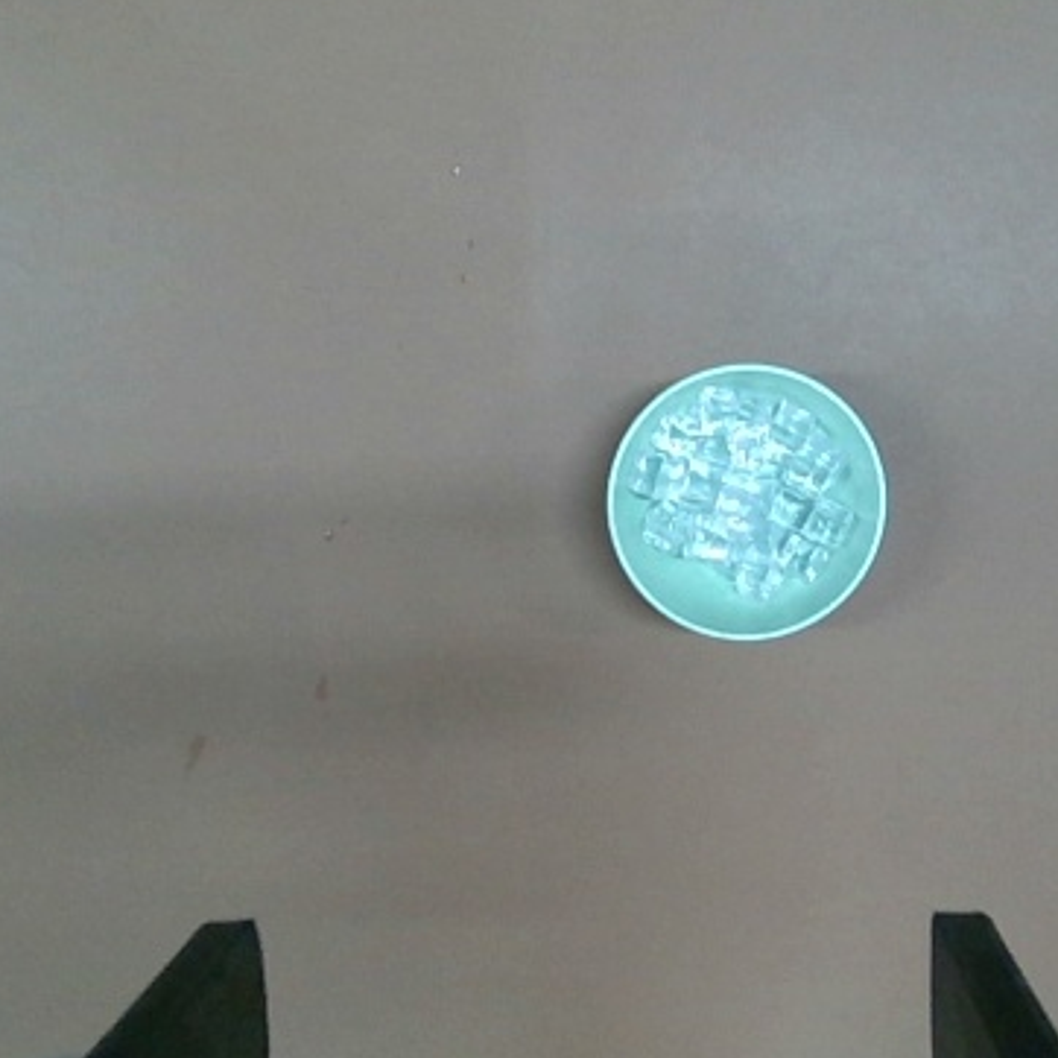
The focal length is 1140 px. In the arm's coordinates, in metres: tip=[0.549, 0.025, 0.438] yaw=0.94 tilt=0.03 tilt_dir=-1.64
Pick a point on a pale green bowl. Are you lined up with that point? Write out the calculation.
Pale green bowl: pixel (688, 591)
Where the gripper would land: (663, 536)
Offset right in the picture ~ 0.012 m
Offset up in the picture ~ -0.027 m
Picture right, in the arm's axes = (cos(yaw), sin(yaw)) = (cos(0.94), sin(0.94)) = (0.590, 0.808)
Picture up, in the arm's axes = (-sin(yaw), cos(yaw)) = (-0.808, 0.590)
Move = offset right * picture right + offset up * picture up = 0.012 * (0.590, 0.808) + (-0.027) * (-0.808, 0.590) = (0.029, -0.006) m
Goal = tip + move = (0.549, 0.025) + (0.029, -0.006) = (0.578, 0.019) m
Length of the move = sqrt(0.029**2 + (-0.006)**2) = 0.030 m
Lined up (within 0.02 m)? 0.030 >= 0.02, so no
